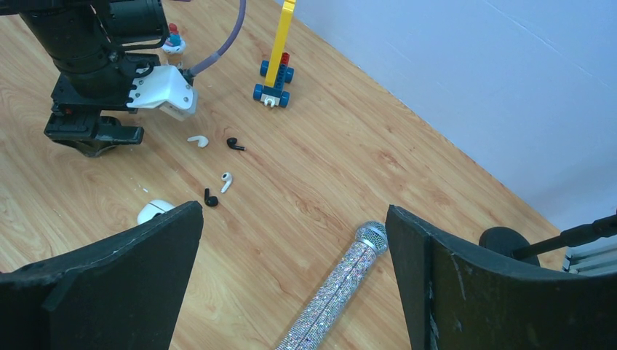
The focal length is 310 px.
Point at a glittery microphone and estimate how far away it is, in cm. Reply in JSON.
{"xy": [313, 324], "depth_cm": 37.0}
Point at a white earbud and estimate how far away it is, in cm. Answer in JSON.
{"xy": [225, 178], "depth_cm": 46.4}
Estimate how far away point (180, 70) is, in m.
0.385
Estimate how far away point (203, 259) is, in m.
0.405
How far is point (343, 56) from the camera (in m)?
0.686
